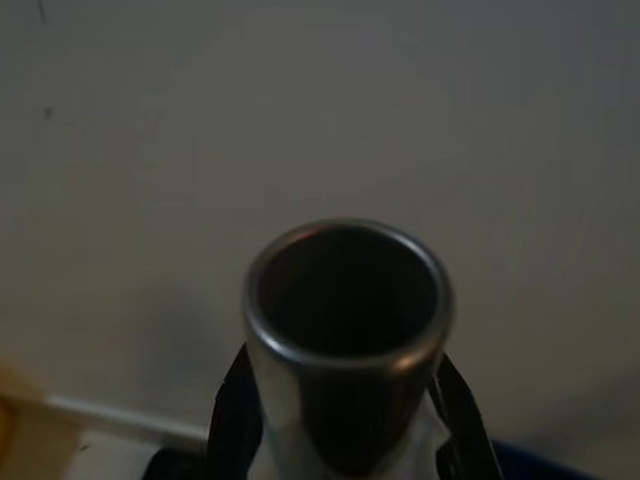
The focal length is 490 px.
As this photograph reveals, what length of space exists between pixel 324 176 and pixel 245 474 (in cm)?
28.2

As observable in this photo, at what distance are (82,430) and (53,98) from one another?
0.680 metres

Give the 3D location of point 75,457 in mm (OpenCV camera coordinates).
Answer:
(-412, 366, 798)

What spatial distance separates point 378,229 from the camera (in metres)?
0.075

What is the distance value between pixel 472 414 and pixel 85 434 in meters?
0.909

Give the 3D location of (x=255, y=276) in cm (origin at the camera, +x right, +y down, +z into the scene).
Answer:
(-0.9, 0.5, 6.6)

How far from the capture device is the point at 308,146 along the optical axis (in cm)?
31.9

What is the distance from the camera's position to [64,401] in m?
0.786

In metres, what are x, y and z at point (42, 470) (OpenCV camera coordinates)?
(-0.463, 0.385, 0.786)

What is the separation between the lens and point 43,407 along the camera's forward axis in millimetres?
798

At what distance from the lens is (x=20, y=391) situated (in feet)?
2.588

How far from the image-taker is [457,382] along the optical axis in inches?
2.68

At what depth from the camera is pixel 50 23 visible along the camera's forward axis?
287 mm

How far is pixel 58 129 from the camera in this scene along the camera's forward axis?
0.348 metres

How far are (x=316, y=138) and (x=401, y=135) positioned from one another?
5.4 cm

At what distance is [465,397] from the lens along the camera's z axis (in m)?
0.070
